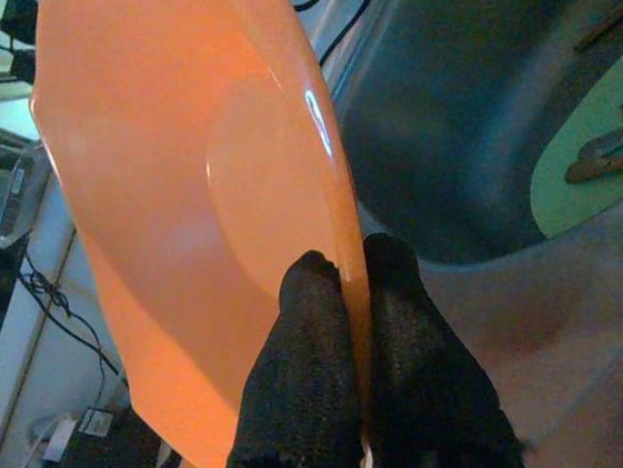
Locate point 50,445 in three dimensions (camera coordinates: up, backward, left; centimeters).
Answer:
(-26.3, -54.5, 32.5)

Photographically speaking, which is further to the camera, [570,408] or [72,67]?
[72,67]

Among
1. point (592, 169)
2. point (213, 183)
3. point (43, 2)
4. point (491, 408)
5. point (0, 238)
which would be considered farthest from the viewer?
point (0, 238)

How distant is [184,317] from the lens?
22.0 cm

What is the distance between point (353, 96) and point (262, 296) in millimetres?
265

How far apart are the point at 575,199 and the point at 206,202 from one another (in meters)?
0.278

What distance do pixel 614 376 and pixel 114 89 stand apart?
0.206m

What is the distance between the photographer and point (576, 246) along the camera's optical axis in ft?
0.404

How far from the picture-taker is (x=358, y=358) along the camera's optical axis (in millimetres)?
73

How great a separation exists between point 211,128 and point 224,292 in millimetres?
78

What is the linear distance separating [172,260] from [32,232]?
0.370 metres

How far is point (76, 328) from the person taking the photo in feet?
1.869

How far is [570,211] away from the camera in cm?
33.3

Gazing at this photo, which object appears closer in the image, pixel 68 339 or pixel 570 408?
pixel 570 408

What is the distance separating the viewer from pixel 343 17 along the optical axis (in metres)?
0.469

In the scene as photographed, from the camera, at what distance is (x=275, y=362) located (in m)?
0.065

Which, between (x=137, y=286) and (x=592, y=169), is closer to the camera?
(x=137, y=286)

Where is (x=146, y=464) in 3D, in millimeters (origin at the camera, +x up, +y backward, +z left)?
(-284, -541, 205)

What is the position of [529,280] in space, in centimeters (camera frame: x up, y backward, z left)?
(-1.4, -13.4, -6.6)

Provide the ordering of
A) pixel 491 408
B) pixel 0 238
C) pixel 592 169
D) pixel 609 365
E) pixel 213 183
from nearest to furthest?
pixel 491 408
pixel 609 365
pixel 213 183
pixel 592 169
pixel 0 238

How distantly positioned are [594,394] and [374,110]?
1.129ft

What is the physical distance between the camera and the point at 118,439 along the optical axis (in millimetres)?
559

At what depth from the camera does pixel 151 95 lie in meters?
0.195
